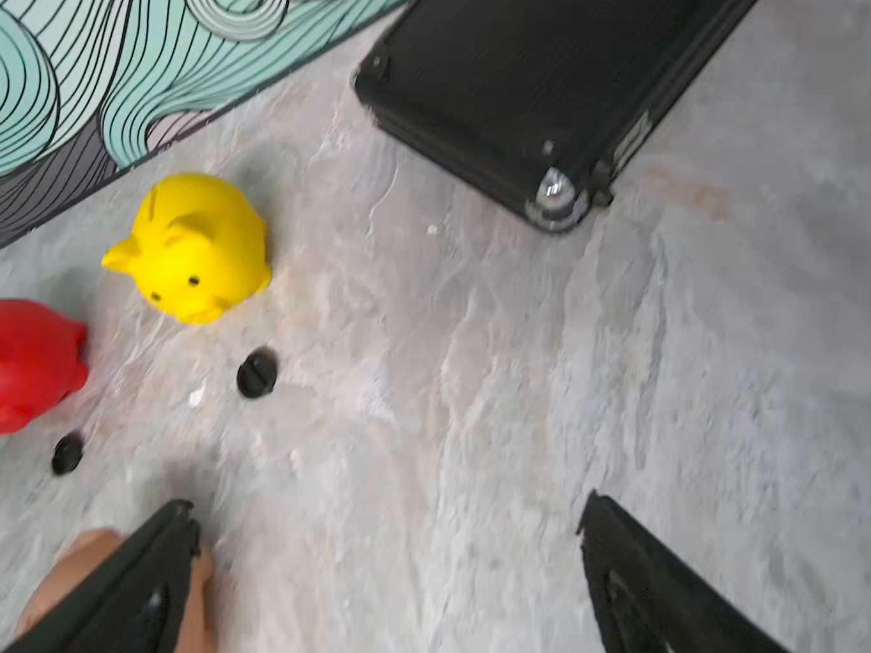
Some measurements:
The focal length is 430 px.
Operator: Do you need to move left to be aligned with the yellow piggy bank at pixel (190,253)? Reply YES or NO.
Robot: YES
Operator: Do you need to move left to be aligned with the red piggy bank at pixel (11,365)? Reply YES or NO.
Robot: YES
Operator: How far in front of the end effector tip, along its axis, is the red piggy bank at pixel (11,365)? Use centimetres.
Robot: 24.7 cm
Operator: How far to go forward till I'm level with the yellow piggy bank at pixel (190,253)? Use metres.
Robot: 0.238 m
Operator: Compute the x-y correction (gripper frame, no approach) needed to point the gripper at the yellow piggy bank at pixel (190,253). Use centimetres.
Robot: left 14.6 cm, down 4.5 cm
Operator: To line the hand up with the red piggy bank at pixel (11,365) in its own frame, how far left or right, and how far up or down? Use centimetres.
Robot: left 33.2 cm, down 15.1 cm
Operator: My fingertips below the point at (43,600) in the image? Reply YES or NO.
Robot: NO
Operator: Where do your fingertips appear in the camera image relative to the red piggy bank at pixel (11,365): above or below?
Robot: below
